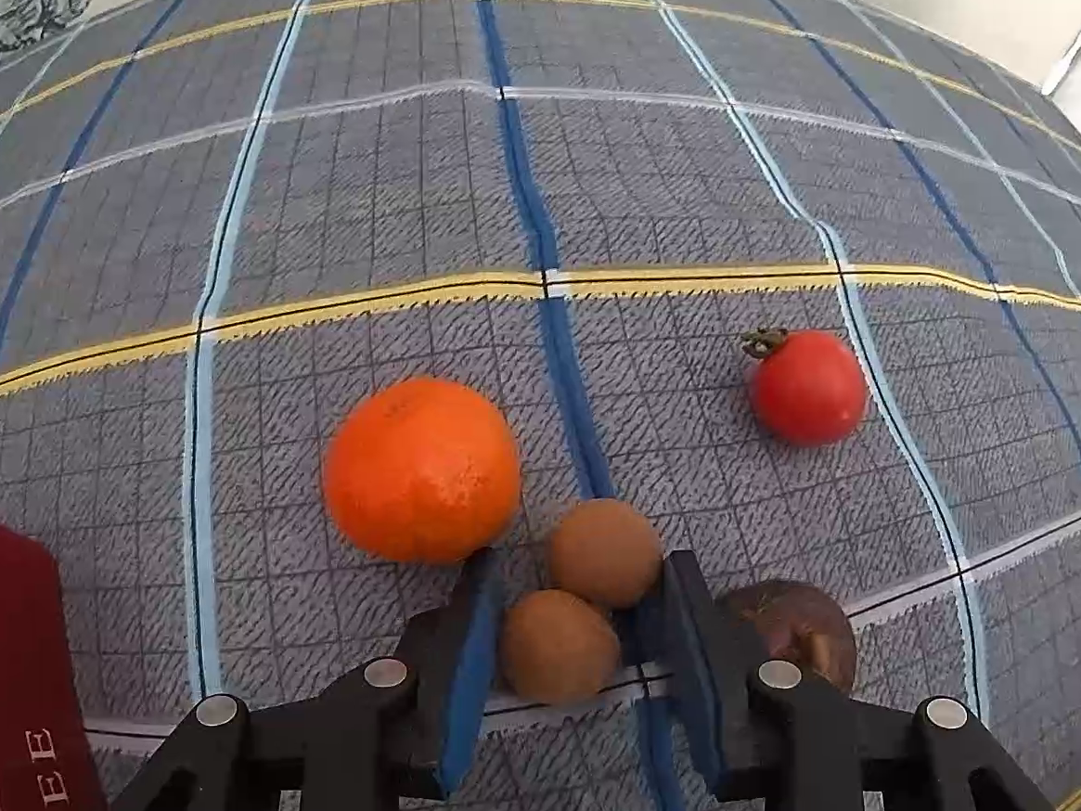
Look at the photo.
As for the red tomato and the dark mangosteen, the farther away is the red tomato.
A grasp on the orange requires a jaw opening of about 1.6 inches.
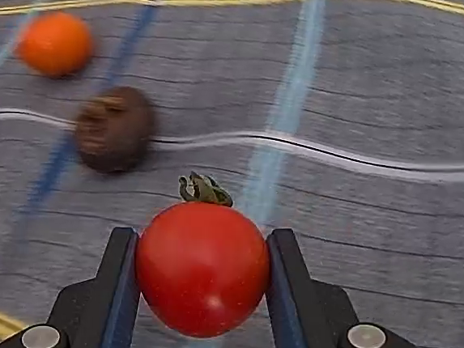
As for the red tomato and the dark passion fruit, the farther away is the dark passion fruit.
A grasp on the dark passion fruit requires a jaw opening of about 1.5 inches.
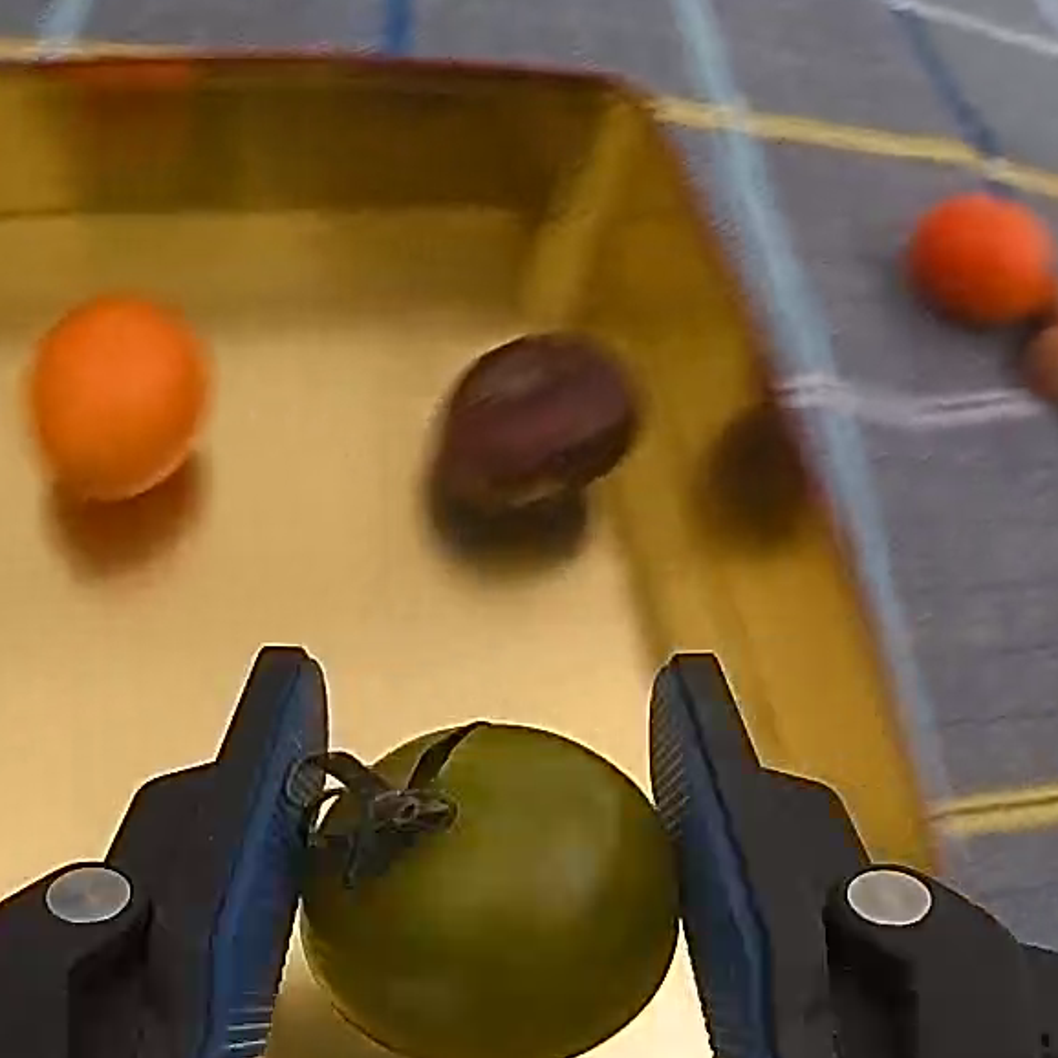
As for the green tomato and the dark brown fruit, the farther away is the dark brown fruit.
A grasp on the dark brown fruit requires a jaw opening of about 1.6 inches.
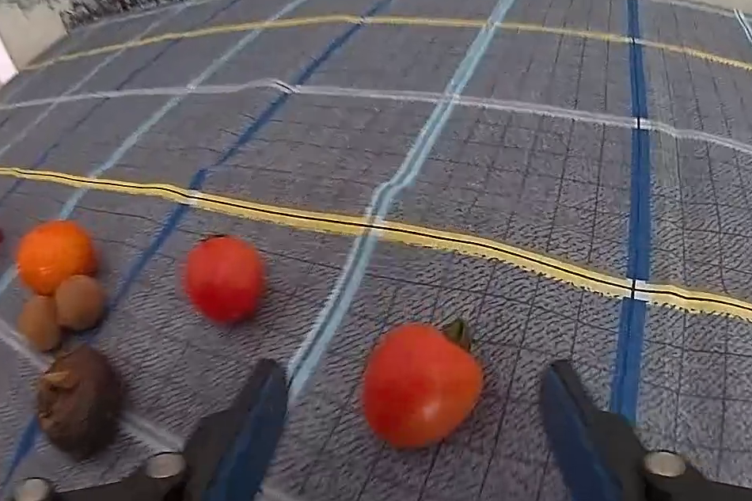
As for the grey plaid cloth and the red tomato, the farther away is the grey plaid cloth.
